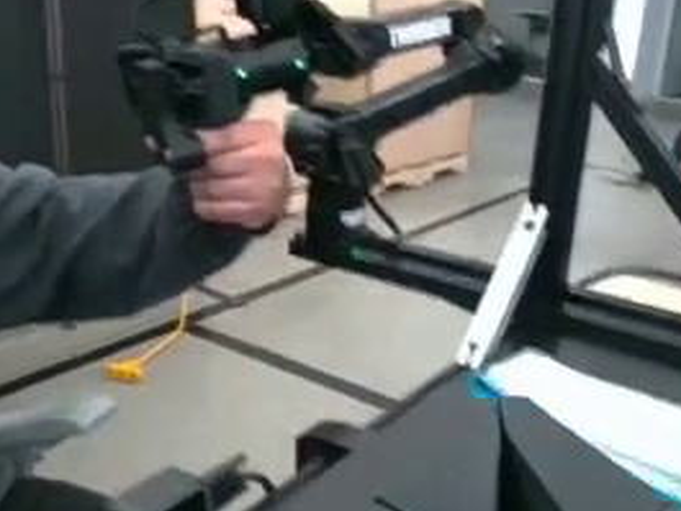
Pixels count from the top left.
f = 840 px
(1) Camera distance of the point at (78, 360) (meters)? Leave out the unit.
Solution: 2.46
(2) How far from the point at (486, 209) is the point at (404, 175) (meters)? Leave out the unit.
Solution: 0.43
(3) What's the depth of the point at (29, 373) in this frame (meters)? Leave out the unit.
Solution: 2.35
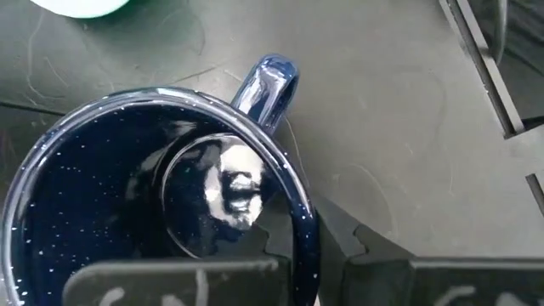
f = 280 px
(4) Camera distance of the point at (94, 89) (meters)? Leave out the unit.
Solution: 0.19
(5) How far from the point at (331, 195) is the point at (167, 137) (meters)? Leave out the unit.
Solution: 0.11
(6) What's the depth of the point at (83, 99) in this frame (meters)? Leave out the unit.
Solution: 0.19
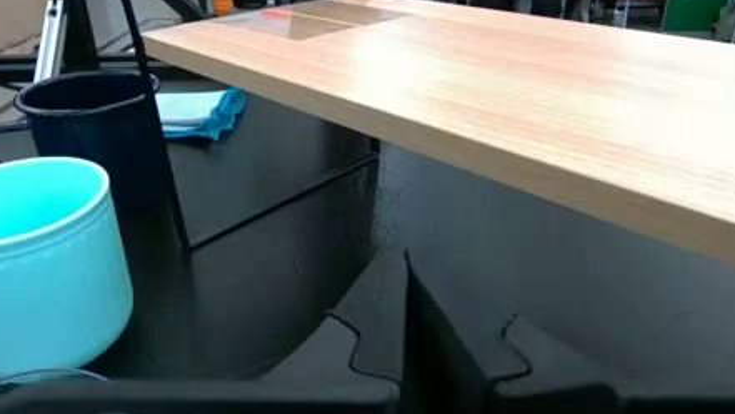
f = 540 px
(7) Camera distance of the point at (202, 137) (meters)? Leave out the unit.
Solution: 0.53
(8) How far from the point at (202, 137) is the point at (124, 241) (meters)? Leave out the unit.
Solution: 0.17
(9) What's the depth of the point at (535, 241) in this frame (meters)? Leave out the unit.
Solution: 0.38
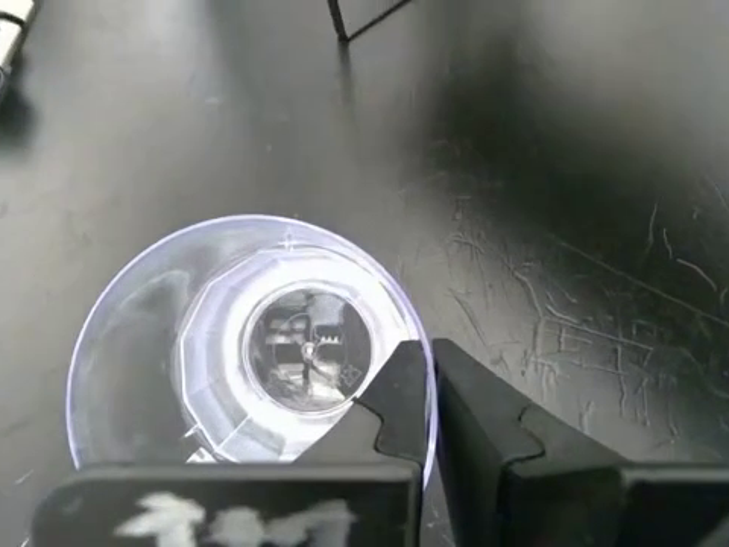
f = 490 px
(10) Camera distance of the point at (492, 382) (meters)? Leave out the unit.
Solution: 0.08
(11) How far from the point at (145, 506) is the point at (688, 275) (meters)? Leave out the unit.
Solution: 0.26
(12) What's the depth of the point at (492, 403) in this frame (meters)? Leave out the unit.
Solution: 0.07
